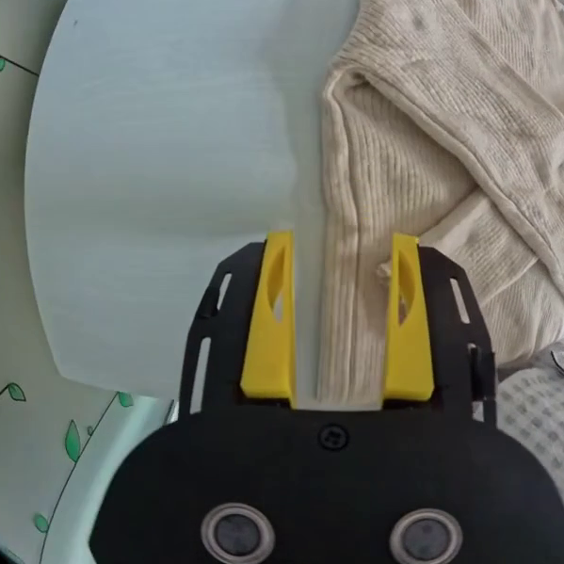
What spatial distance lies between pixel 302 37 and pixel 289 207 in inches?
4.90

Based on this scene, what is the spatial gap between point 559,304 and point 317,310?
30.3 centimetres

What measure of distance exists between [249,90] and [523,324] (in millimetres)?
338

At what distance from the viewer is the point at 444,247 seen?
0.170 metres

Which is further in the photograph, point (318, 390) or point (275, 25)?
point (318, 390)

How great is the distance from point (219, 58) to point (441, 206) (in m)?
0.197

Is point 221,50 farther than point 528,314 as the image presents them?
No

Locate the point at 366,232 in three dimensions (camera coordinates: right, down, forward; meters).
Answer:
(0.058, -0.034, 0.174)

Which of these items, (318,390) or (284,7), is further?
(318,390)

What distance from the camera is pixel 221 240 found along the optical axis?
0.177m

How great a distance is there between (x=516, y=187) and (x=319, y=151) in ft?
0.566

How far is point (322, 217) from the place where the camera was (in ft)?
0.565

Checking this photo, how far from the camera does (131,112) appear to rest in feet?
0.494

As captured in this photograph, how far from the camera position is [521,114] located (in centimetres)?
13.0

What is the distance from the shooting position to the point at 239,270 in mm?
102

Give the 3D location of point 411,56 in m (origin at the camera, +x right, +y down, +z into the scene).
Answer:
(0.082, -0.154, 0.122)

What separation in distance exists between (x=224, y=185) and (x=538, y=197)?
0.272m

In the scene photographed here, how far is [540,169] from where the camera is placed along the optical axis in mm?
149

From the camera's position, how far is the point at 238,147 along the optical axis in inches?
6.25

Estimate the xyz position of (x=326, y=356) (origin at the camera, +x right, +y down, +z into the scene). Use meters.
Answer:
(0.032, 0.058, 0.202)

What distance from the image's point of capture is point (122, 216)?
0.564 ft
